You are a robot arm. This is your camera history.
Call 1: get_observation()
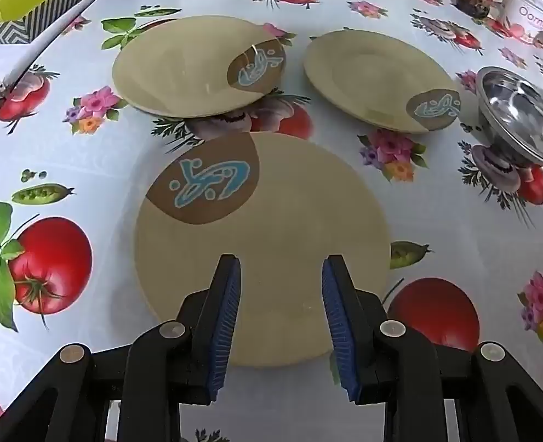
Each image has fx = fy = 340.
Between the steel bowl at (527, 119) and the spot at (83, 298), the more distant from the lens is the steel bowl at (527, 119).
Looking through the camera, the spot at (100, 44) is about 284 mm away.
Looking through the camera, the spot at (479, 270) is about 201 mm away.
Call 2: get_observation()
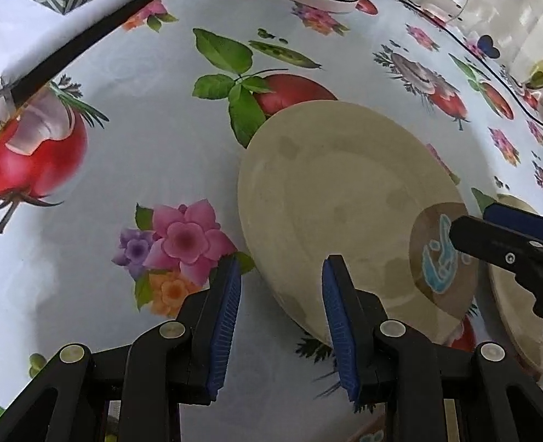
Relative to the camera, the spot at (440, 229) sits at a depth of 184 mm.
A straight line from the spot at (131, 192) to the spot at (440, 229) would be 170 mm long.
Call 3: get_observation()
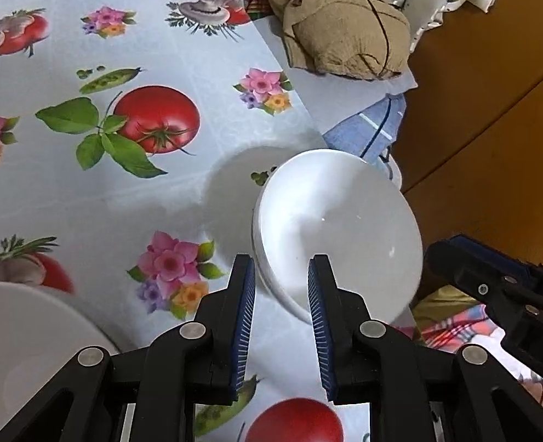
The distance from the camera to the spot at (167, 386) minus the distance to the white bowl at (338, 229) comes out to -158 mm.
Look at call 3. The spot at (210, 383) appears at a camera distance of 70 mm.
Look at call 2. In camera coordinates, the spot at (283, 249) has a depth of 138 mm.
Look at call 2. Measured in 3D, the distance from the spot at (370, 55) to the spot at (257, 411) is 287 mm.
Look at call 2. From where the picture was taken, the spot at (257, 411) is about 123 mm away.
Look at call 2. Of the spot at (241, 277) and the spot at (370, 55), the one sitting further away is the spot at (370, 55).
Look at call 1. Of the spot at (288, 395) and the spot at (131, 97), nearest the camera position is the spot at (288, 395).
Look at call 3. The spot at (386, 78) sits 549 mm from the camera.
